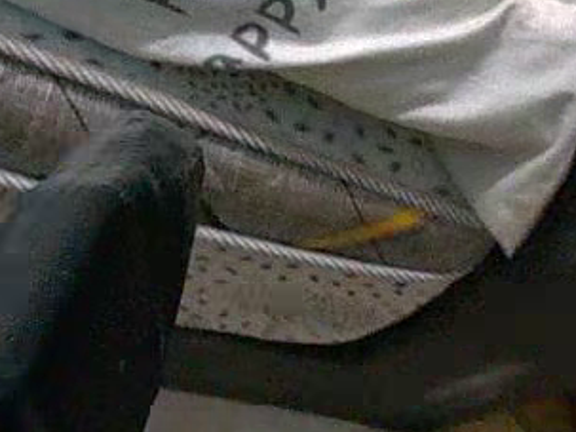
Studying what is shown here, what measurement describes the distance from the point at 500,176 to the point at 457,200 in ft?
0.209

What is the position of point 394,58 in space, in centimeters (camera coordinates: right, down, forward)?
(4.7, -7.0, 33.6)

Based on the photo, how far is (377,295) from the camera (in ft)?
1.675

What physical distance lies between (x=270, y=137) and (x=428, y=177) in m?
0.103

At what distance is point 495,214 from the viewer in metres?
0.407

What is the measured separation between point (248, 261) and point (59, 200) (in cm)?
39.7

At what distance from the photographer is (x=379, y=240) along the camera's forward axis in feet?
1.482

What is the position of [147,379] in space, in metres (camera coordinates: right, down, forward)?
(-0.015, 0.017, 0.090)

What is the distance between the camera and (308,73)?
1.135ft

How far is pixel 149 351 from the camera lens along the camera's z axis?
0.293ft

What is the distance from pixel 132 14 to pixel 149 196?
0.273m

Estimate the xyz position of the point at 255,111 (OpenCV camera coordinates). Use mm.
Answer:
(-16, -54, 398)

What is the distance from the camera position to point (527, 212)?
396mm

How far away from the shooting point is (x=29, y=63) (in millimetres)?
353

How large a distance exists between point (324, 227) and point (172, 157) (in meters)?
0.348

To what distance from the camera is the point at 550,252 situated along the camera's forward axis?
0.456m

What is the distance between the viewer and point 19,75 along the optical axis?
35.6 cm
